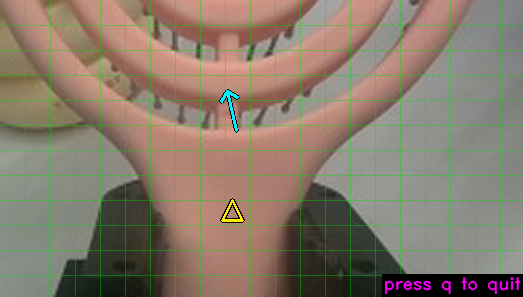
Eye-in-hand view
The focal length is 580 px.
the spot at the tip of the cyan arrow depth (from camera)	7.9 cm
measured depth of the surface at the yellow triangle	8.0 cm
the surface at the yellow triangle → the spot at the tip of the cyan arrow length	1.6 cm
